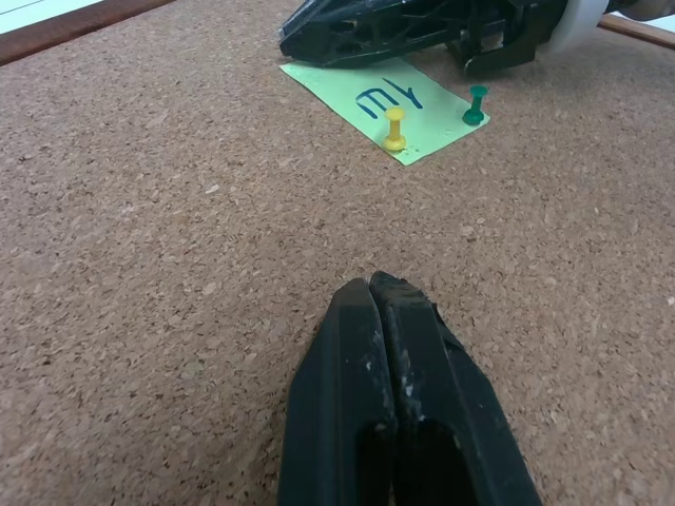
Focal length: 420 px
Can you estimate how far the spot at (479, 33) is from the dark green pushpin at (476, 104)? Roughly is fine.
1 inch.

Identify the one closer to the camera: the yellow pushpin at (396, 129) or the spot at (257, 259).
The spot at (257, 259).

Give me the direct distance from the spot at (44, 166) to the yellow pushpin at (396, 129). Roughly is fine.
4 inches.

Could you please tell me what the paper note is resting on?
The paper note is on a brown cork surface.

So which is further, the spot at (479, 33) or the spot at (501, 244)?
The spot at (479, 33).

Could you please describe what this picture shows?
A black gripper points across a cork surface towards a light green paper note held by pushpins, with another black gripper-like device at the top.

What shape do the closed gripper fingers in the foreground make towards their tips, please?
A tapered, wedge-like shape

